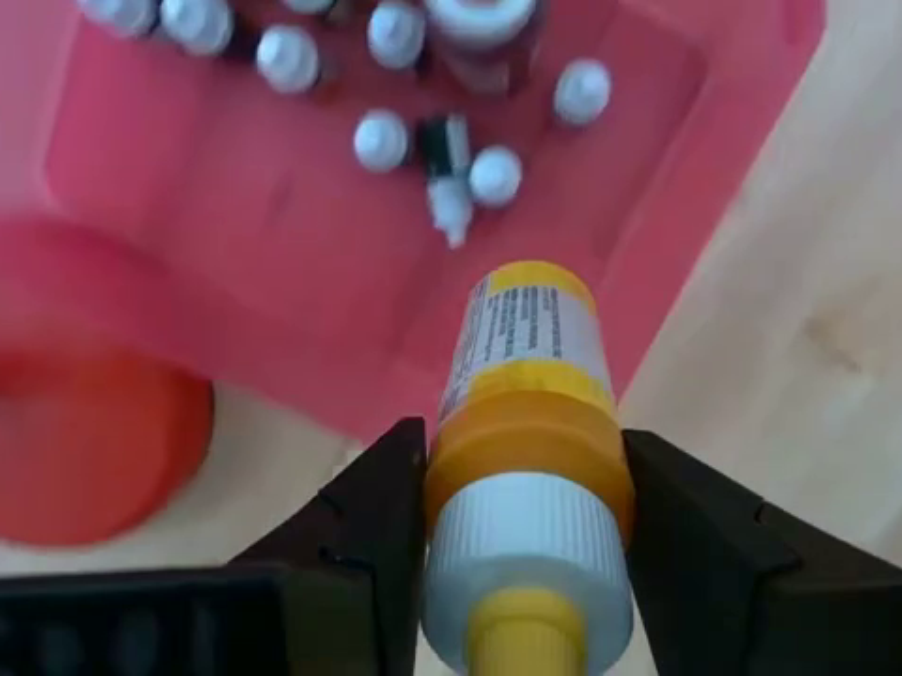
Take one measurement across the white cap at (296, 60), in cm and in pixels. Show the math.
Physical span: about 2.1 cm
Edge pixels: (258, 60), (320, 60)
Span in the image = 320 - 258 = 62 px
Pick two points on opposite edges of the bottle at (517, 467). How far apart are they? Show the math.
Physical span: about 2.8 cm
Edge pixels: (429, 466), (626, 469)
Span in the image = sqrt((626 - 429)^2 + (469 - 466)^2) = 197 px
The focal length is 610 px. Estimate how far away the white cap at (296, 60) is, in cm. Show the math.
Depth = focal length * physical span / span in the image = 610 * 2.1 / 62 = 20.7 cm
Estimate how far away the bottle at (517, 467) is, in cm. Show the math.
Depth = focal length * physical span / span in the image = 610 * 2.8 / 197 = 8.7 cm
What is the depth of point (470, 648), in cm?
7.4
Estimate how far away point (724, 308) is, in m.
0.254
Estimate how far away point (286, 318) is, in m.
0.264
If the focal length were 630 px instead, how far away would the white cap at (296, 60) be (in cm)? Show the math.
Depth = focal length * physical span / span in the image = 630 * 2.1 / 62 = 21.3 cm
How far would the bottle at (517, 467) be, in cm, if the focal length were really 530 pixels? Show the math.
Depth = focal length * physical span / span in the image = 530 * 2.8 / 197 = 7.5 cm
